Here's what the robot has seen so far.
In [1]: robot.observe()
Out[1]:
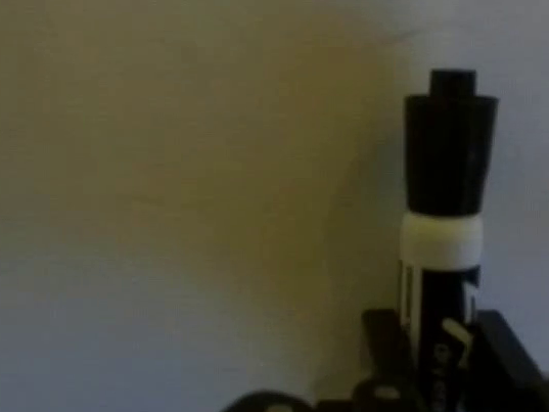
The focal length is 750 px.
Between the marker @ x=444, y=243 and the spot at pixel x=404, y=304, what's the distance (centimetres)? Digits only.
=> 1.6
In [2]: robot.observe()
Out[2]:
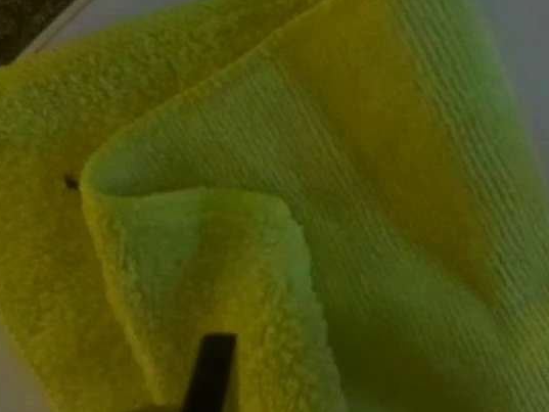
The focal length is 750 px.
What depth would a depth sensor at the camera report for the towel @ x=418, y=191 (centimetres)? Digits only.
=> 18.8
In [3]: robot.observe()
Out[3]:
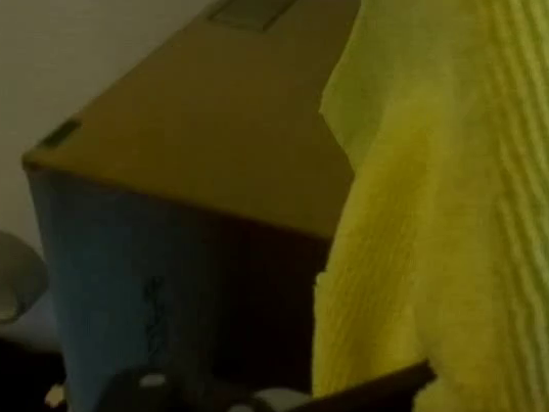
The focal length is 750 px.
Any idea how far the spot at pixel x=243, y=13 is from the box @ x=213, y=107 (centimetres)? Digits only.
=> 12.8
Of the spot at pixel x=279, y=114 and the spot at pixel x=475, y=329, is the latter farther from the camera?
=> no
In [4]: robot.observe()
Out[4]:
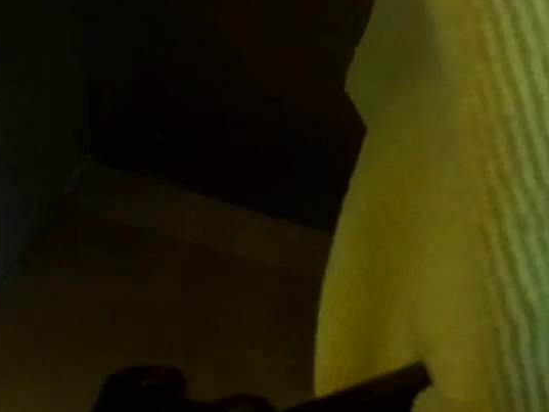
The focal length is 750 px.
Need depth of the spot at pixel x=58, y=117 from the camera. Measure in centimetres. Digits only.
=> 44.5
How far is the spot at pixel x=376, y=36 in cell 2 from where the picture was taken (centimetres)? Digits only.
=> 17.7
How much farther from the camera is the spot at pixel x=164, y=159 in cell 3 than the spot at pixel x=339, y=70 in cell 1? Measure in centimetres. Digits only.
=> 15.5
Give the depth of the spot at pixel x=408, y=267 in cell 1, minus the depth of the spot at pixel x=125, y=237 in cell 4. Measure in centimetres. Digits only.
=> -30.1
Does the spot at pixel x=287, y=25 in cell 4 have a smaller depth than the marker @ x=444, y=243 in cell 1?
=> no
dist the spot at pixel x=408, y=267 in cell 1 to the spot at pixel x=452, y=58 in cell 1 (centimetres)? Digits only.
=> 4.7
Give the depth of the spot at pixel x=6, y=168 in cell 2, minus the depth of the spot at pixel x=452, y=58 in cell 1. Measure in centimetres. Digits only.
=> 4.6
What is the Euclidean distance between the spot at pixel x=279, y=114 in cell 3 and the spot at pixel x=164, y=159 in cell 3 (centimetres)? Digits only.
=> 6.6
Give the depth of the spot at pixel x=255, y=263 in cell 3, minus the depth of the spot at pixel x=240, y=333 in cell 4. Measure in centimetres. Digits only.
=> 24.3
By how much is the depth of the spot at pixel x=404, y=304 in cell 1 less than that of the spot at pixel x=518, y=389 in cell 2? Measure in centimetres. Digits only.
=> 3.9
